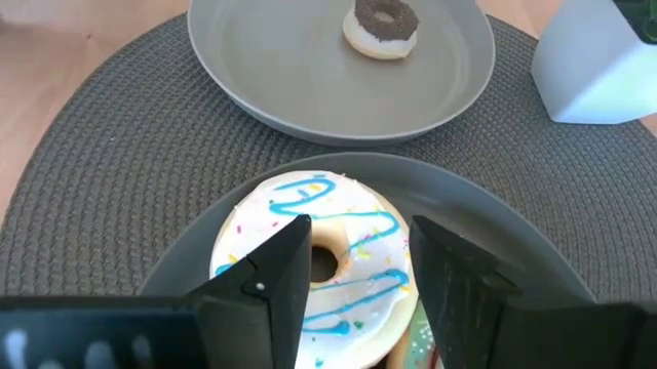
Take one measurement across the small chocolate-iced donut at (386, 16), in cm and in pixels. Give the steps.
Real size: about 3.9 cm
Edges: (358, 20), (418, 20)
Size in pixels = 418 - 358 = 60 px
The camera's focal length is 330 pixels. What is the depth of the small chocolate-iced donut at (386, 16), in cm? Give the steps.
Distance = focal length * real size / size in pixels = 330 * 3.9 / 60 = 21.4 cm
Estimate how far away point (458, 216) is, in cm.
16.9
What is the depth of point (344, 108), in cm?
20.1
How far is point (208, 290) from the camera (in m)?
0.06
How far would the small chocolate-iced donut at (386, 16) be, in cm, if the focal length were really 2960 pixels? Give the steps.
Distance = focal length * real size / size in pixels = 2960 * 3.9 / 60 = 192.4 cm
